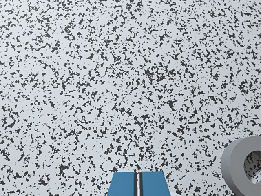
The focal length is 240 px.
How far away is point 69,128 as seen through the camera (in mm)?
242

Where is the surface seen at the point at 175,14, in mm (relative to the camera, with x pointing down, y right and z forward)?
(-97, 53, 285)

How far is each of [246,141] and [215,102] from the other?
0.050 metres

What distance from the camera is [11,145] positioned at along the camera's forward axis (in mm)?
234

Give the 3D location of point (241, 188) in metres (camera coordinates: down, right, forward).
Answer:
(0.082, 0.101, 0.222)

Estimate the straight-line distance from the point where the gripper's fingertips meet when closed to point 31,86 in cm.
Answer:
18.3

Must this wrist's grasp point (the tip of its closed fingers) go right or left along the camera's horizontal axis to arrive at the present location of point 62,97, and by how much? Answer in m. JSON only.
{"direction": "left", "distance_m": 0.073}

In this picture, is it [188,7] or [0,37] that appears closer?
[0,37]

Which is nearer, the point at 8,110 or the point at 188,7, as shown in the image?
the point at 8,110

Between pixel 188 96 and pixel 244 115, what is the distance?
0.064 metres

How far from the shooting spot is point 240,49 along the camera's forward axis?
0.280m

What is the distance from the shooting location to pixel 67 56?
0.857ft

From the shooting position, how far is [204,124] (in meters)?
0.254

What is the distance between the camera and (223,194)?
23.7 cm

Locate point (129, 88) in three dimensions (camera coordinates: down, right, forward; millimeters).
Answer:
(-10, -1, 257)

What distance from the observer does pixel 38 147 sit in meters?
0.235

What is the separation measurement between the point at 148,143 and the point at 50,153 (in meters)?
0.096

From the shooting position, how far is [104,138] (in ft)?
0.795

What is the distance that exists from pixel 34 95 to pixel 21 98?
1.3 centimetres

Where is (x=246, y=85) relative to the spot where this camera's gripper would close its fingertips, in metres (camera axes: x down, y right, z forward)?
(-0.053, 0.124, 0.160)

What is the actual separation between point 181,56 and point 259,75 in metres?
0.091

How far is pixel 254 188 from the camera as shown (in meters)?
0.223

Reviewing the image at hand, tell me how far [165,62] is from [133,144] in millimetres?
96
